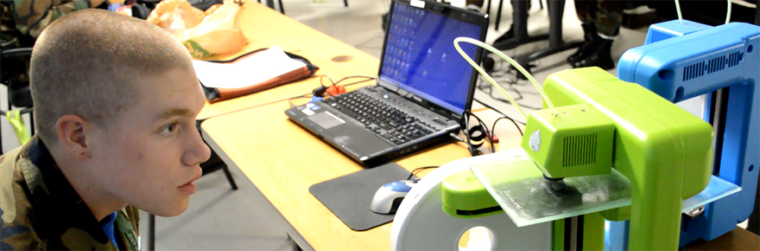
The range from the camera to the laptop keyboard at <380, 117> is 84.7 inches.
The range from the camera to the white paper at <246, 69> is 100.4 inches.
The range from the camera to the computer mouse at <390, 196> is 70.0 inches.
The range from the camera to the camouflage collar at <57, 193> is 57.9 inches.
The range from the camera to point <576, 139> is 53.5 inches.
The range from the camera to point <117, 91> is 56.3 inches.
